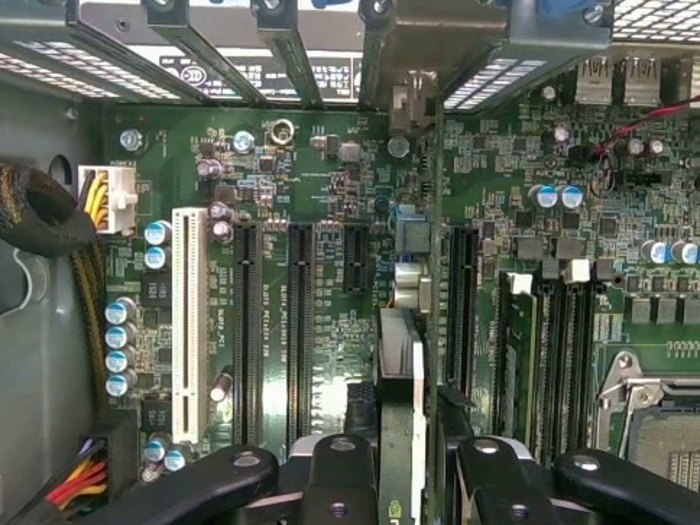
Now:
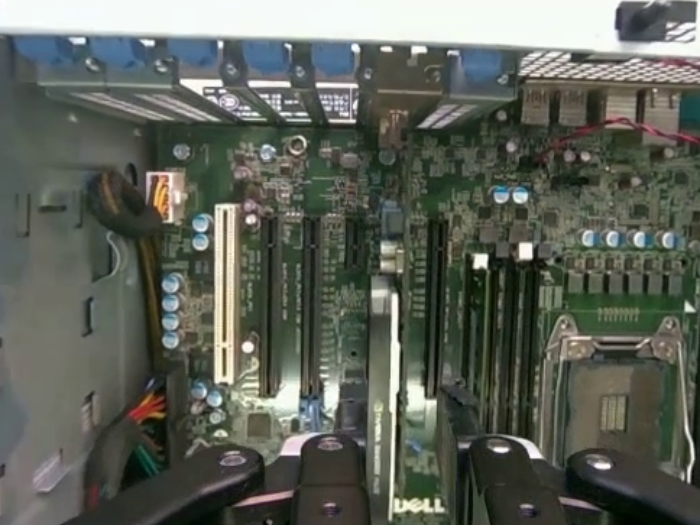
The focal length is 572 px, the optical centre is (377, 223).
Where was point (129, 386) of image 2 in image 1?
[56, 452]
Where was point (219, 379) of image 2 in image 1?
[178, 437]
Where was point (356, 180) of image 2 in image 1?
[358, 177]
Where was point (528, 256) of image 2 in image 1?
[584, 277]
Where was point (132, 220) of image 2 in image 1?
[43, 231]
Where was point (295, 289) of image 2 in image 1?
[280, 318]
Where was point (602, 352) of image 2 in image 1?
[673, 397]
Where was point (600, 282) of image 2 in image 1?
[673, 309]
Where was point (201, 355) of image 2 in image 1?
[158, 403]
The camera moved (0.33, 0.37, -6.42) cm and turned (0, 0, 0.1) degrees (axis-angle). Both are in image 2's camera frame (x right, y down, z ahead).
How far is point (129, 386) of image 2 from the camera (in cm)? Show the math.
In image 1: (56, 452)
Lens distortion: small
With the camera's turn undone = (56, 452) rotated by (0, 0, -0.1) degrees = (56, 453)
Disparity in x = 56 - 129 = -73 px
Pixels from centre = 56 - 377 = -321 px
Depth = (focal length × move right - pixels from centre × move ahead) / disparity = (572 × 0.33 - (-321) × (-6.42)) / (-73) = (188.76 - 2060.82) / (-73) = -1872.06 / (-73) = 25.6 cm
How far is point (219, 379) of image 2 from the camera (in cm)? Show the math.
In image 1: (178, 437)
Lens distortion: small
With the camera's turn undone = (178, 437) rotated by (0, 0, -0.1) degrees = (178, 437)
Disparity in y = 437 - 379 = 58 px
Pixels from centre = 437 - 223 = 214 px
Depth = (focal length × move down - pixels from centre × move ahead) / disparity = (572 × 0.37 - 214 × (-6.42)) / 58 = (211.64 - (-1373.88)) / 58 = 1585.52 / 58 = 27.3 cm
